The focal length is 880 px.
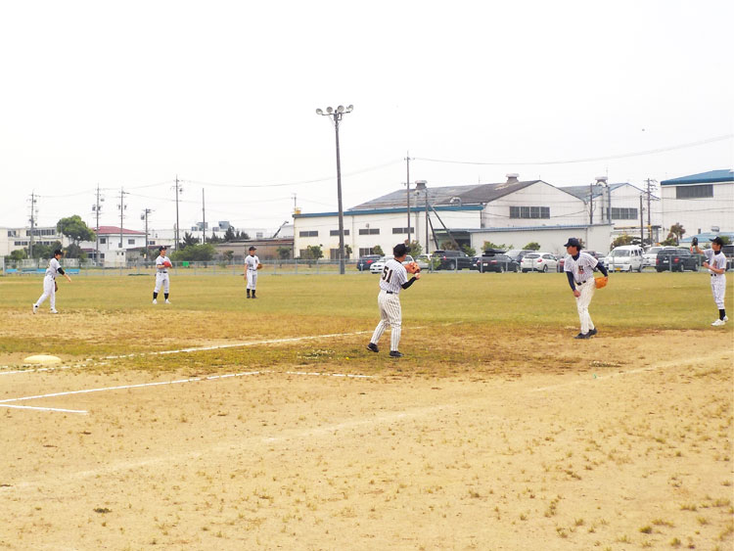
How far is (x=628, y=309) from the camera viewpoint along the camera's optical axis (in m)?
27.2

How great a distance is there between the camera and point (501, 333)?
20.3 m

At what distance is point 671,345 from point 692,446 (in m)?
9.29

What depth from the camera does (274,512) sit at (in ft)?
21.3

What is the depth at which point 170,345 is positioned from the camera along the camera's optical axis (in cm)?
1822

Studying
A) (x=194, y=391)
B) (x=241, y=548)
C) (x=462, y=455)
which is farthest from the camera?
(x=194, y=391)

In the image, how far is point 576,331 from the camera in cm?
2050

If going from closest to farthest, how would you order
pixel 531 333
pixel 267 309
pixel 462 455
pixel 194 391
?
pixel 462 455, pixel 194 391, pixel 531 333, pixel 267 309

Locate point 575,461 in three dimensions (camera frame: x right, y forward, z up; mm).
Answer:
(1859, 7871, -1655)

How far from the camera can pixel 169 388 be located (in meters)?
12.5

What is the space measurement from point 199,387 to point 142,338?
312 inches

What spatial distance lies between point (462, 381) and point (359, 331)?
837 cm

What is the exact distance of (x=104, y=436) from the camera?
9.18m

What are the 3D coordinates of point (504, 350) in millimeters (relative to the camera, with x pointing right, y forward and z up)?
(2630, 16922, -1442)

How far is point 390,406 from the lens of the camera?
428 inches

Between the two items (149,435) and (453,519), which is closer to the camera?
(453,519)

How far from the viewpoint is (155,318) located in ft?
84.6

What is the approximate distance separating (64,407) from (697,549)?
7.84 metres

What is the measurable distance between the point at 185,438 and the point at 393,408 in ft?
9.01

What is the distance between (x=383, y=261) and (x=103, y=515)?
62265 mm

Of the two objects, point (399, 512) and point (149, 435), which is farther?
point (149, 435)

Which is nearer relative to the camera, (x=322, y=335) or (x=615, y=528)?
(x=615, y=528)

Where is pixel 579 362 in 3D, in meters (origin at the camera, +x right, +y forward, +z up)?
(3.62, 15.06, -1.48)
